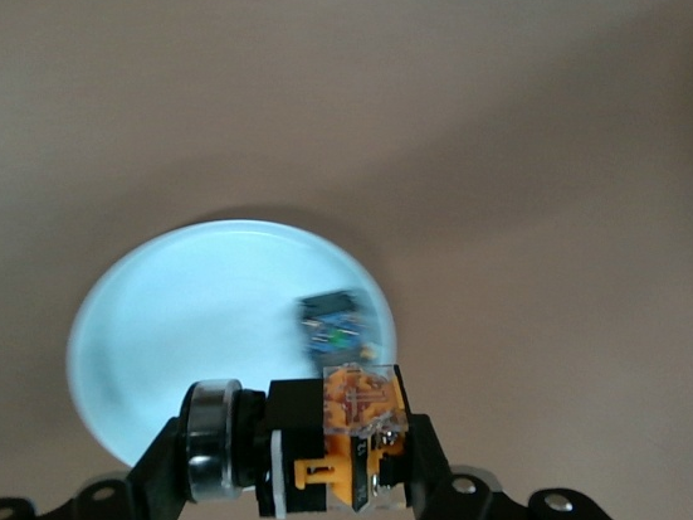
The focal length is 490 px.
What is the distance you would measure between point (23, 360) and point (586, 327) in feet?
1.22

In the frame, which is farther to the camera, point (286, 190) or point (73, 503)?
point (286, 190)

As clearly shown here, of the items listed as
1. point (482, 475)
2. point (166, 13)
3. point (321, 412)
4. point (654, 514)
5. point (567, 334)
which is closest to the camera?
point (321, 412)

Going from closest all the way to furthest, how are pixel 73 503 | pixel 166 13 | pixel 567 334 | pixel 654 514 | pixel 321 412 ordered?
pixel 73 503, pixel 321 412, pixel 166 13, pixel 567 334, pixel 654 514

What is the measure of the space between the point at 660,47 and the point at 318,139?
8.49 inches

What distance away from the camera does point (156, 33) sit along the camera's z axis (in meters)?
0.23

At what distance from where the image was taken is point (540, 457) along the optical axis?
0.40m

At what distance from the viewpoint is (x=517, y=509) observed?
4.43 inches

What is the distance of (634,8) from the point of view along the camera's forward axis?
11.12 inches

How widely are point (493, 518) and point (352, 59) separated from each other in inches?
8.73

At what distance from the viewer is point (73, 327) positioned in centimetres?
27.2

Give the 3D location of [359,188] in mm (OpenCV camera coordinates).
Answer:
(7, -42, 282)

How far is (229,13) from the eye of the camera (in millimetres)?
234

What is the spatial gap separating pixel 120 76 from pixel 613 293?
346mm

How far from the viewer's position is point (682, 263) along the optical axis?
0.36 m

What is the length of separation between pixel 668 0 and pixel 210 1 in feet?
0.86

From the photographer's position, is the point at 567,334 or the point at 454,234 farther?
the point at 567,334

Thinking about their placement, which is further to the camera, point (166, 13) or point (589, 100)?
point (589, 100)

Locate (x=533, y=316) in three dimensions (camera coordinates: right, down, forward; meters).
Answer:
(0.131, 0.040, 0.346)

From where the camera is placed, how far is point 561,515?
3.95 inches

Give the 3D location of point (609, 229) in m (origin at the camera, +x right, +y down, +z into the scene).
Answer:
(0.178, -0.021, 0.334)

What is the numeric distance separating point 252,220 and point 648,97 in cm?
25.6

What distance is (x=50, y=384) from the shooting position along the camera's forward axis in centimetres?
28.1
